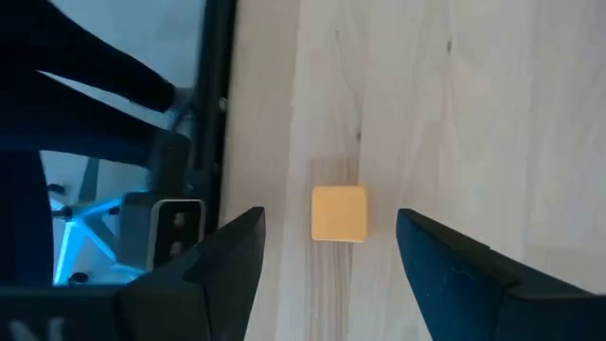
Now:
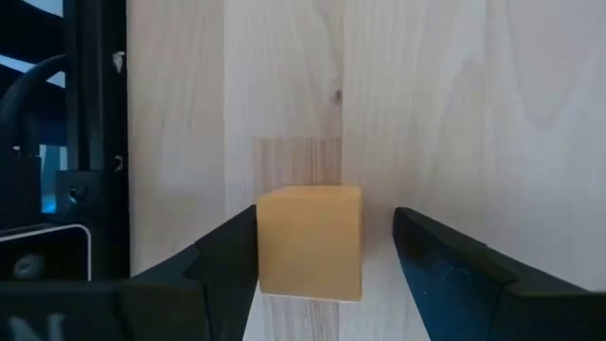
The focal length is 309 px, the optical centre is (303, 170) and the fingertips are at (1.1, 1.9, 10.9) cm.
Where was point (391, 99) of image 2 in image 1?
[388, 140]
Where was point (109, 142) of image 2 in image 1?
[217, 154]
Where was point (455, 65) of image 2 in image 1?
[424, 123]
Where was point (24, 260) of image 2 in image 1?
[177, 214]
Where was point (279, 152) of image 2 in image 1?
[322, 165]
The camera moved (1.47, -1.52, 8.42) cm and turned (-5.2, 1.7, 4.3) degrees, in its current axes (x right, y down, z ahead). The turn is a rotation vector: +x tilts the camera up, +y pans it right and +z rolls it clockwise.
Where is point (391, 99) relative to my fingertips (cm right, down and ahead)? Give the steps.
Match in image 1: (388, 140)
Lens distortion: small
Corrected for the turn = (388, 140) rotated by (5.2, -1.7, -4.3) degrees = (376, 106)
Disparity in x = 376 - 391 = -15 px
Pixels from centre = 376 - 303 = 73 px
Depth = (focal length * move right - pixels from centre * move ahead) / disparity = (309 * 1.47 - 73 * 8.42) / (-15) = (454.23 - 614.66) / (-15) = -160.43 / (-15) = 10.7 cm
Right of the camera = (x - centre x) * depth / focal length = (391 - 303) * 10.7 / 309 = 3.0 cm
Down from the camera = (y - centre y) * depth / focal length = (99 - 170) * 10.7 / 309 = -2.5 cm
Offset = (right, down, depth) - fingertips = (3.0, -2.5, 10.7) - (1.1, 1.9, 10.9) = (1.9, -4.4, -0.2) cm
Would the fingertips close on that exact spot? no
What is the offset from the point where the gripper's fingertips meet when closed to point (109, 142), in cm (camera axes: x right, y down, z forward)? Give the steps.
Match in image 1: (217, 154)
Lens distortion: small
Corrected for the turn = (217, 154) rotated by (5.2, -1.7, -4.3) degrees = (204, 132)
Disparity in x = 204 - 109 = 95 px
Pixels from centre = 204 - 303 = -99 px
Depth = (focal length * move right - pixels from centre * move ahead) / disparity = (309 * 1.47 - (-99) * 8.42) / 95 = (454.23 - (-833.58)) / 95 = 1287.81 / 95 = 13.6 cm
Right of the camera = (x - centre x) * depth / focal length = (109 - 303) * 13.6 / 309 = -8.5 cm
Down from the camera = (y - centre y) * depth / focal length = (142 - 170) * 13.6 / 309 = -1.2 cm
Offset = (right, down, depth) - fingertips = (-8.5, -1.2, 13.6) - (1.1, 1.9, 10.9) = (-9.6, -3.1, 2.7) cm
Would the fingertips close on that exact spot? no
